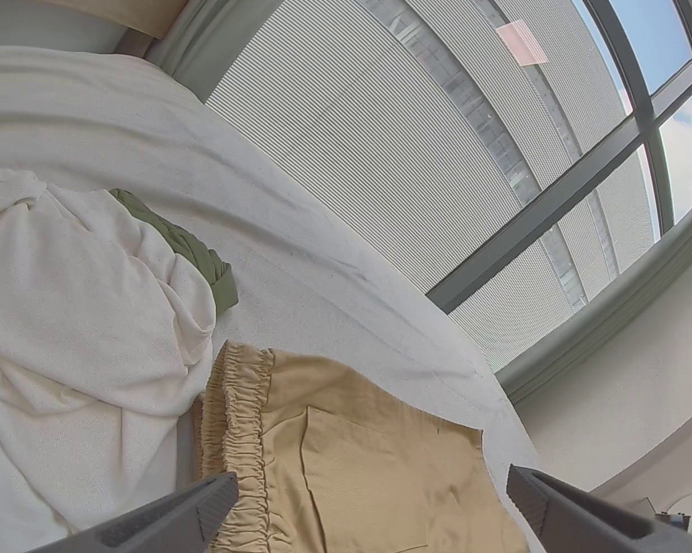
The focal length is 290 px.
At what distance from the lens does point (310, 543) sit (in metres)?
0.12

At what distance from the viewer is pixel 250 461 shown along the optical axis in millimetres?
133

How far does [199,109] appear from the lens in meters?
0.76

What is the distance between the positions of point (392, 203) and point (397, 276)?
348mm

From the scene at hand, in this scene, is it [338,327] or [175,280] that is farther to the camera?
[338,327]

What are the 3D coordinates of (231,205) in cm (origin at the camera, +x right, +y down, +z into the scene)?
(-18.2, -11.6, 45.1)

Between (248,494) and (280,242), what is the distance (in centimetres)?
40.8

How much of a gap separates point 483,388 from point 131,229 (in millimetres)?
1004

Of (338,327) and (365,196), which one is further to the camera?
(365,196)

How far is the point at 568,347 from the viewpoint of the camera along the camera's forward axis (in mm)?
1453

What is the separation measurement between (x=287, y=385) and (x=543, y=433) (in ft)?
6.76

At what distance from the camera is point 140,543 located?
0.03 m

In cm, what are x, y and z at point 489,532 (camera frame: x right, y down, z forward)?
(17.3, 30.3, 23.8)

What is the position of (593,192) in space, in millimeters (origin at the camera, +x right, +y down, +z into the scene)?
(1246, -487, 1185)

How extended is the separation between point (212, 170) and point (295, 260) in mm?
235

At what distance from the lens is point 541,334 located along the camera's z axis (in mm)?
1570

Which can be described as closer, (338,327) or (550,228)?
(338,327)

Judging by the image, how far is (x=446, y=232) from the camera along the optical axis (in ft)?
4.38

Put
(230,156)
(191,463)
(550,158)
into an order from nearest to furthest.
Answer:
(191,463) < (230,156) < (550,158)

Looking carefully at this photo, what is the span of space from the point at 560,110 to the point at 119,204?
1629 mm

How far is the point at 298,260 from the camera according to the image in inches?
19.38

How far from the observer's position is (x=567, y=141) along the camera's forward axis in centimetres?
114.7

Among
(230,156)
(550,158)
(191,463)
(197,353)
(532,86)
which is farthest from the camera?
(550,158)
